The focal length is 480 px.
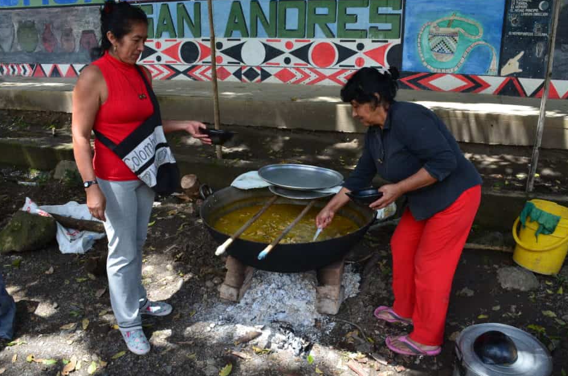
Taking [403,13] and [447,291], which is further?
[403,13]

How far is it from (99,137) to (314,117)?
11.6 feet

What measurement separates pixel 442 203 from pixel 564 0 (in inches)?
204

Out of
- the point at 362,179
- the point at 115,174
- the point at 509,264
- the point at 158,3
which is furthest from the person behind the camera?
the point at 158,3

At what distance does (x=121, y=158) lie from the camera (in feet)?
8.91

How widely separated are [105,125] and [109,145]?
113mm

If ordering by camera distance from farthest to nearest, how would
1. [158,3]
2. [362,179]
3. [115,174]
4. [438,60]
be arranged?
1. [158,3]
2. [438,60]
3. [362,179]
4. [115,174]

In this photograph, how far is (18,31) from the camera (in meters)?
10.1

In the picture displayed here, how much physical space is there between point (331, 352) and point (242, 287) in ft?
2.78

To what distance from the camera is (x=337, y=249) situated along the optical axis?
3178 millimetres

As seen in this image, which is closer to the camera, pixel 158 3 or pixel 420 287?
pixel 420 287

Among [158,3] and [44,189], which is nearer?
[44,189]

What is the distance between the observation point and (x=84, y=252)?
4.42 metres

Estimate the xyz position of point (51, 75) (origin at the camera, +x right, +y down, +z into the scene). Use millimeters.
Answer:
(-4766, -2303, 9891)

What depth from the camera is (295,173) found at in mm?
3944

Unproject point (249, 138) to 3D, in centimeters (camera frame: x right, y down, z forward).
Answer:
(-44, -62, 615)

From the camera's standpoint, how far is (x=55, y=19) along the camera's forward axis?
9660 mm

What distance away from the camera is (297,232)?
365 cm

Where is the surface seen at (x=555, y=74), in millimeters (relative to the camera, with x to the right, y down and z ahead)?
(3706, -1549, 6614)

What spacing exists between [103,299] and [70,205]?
5.17 ft

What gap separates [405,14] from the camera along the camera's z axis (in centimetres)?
713

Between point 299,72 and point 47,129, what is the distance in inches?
158

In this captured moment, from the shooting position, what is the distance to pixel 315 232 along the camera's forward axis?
144 inches
